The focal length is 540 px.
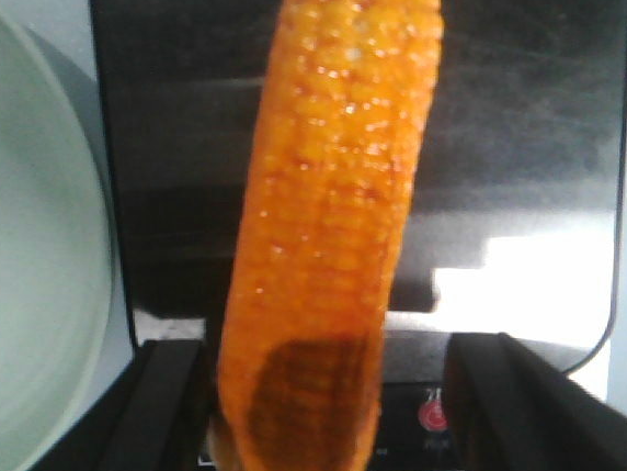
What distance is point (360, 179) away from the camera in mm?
105

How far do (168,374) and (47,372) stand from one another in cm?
10.6

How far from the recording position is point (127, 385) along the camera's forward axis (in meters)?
0.098

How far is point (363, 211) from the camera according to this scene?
10.6 cm

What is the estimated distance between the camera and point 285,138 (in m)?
0.105

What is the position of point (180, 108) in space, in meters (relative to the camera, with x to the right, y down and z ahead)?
(-0.035, -0.033, 0.141)

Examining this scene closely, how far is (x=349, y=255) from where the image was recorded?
0.107 m

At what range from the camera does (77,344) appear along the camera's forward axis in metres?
0.178

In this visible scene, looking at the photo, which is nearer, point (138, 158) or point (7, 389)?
point (138, 158)

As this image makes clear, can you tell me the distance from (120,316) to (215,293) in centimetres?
5.4

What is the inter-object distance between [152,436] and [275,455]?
39 millimetres

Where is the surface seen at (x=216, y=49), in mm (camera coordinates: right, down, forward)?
(-25, -48, 138)

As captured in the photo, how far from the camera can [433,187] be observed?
0.144 metres

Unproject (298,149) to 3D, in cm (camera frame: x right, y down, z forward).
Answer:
(-0.3, -1.7, 10.4)

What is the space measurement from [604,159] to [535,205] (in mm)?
21

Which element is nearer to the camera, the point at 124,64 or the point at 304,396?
the point at 304,396

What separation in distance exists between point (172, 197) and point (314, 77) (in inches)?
2.41

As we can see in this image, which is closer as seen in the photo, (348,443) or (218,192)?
(348,443)

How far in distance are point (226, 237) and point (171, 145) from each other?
0.093ft

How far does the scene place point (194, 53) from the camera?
13.9 centimetres

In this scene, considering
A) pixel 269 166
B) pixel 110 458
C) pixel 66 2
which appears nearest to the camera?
pixel 110 458

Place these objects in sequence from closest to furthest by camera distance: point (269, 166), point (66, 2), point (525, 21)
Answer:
point (269, 166), point (525, 21), point (66, 2)

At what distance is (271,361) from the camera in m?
0.110
